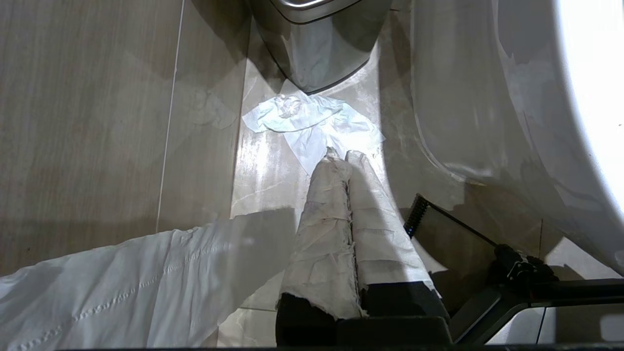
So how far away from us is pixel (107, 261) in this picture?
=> 10.9 centimeters
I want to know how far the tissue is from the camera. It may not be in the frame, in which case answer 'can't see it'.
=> 63.1 centimeters
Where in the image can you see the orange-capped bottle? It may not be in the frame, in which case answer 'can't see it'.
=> can't see it
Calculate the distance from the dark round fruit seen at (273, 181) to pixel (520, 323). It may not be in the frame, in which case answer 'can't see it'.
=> can't see it
